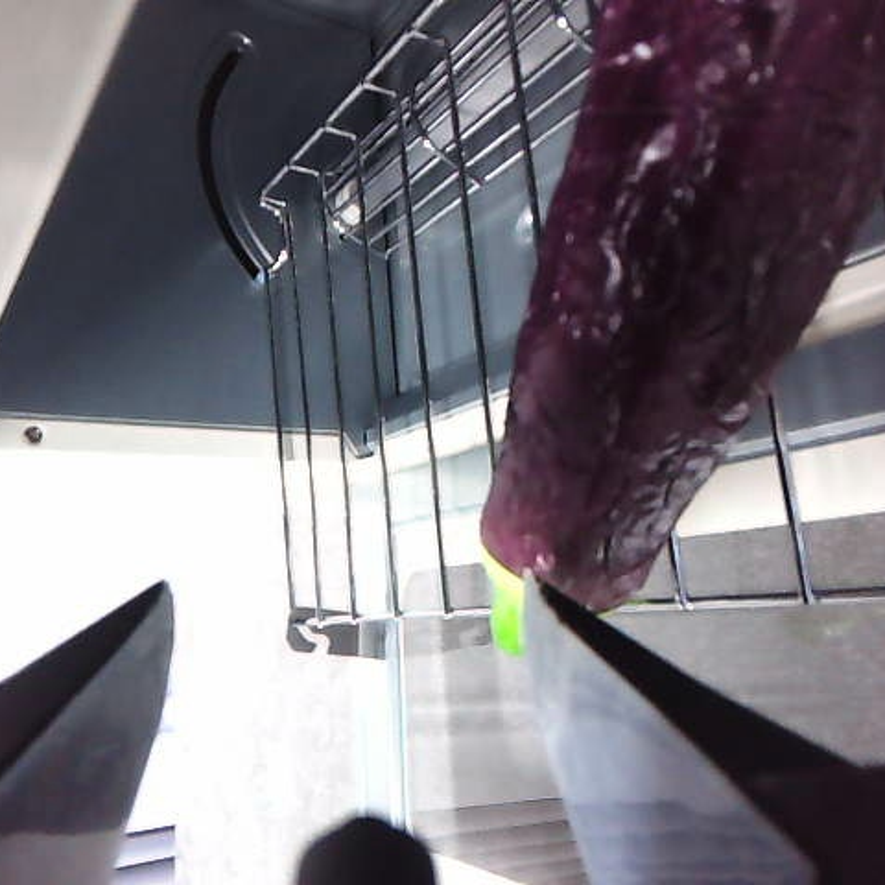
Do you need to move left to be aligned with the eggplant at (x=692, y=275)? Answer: No
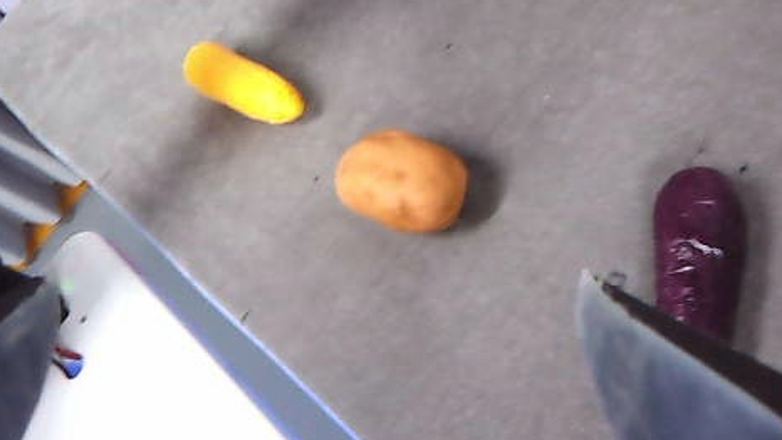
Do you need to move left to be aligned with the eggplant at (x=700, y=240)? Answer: No
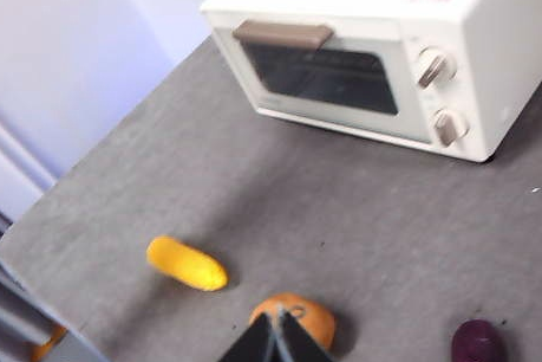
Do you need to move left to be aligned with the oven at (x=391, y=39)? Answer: No
